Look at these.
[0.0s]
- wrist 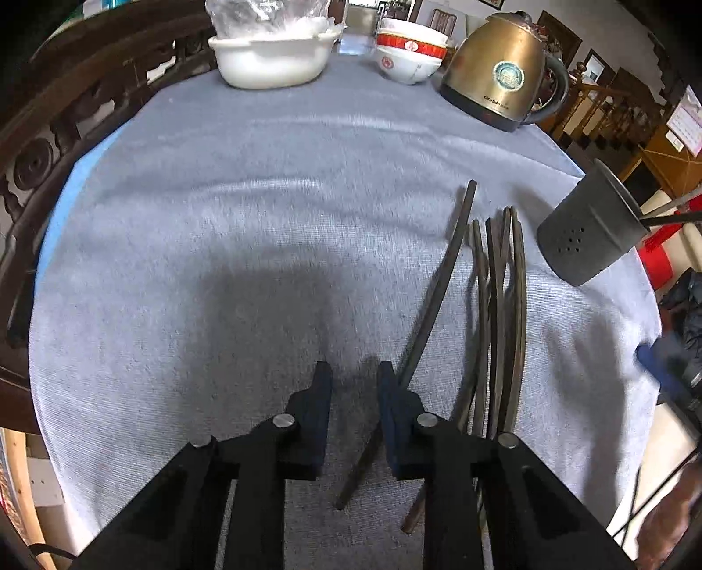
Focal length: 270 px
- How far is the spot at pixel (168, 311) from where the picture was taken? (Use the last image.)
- 12.9 centimeters
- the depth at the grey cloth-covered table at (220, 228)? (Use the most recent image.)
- 15.7 centimeters
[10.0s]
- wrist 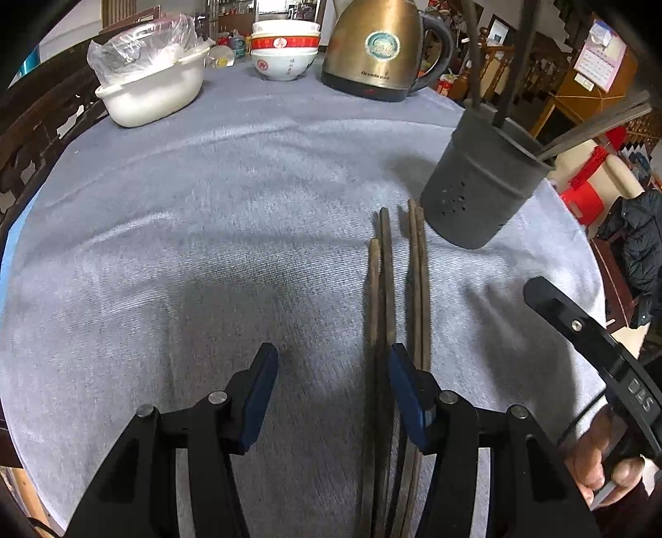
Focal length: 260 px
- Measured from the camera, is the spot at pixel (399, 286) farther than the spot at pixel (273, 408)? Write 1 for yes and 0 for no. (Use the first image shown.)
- 1
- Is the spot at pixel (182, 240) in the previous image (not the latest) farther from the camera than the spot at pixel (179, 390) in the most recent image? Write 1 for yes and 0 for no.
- 1
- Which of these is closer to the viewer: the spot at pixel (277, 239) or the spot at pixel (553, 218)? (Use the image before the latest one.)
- The spot at pixel (277, 239)
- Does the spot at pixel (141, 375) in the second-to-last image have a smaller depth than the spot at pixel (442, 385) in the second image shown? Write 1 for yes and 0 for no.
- 1
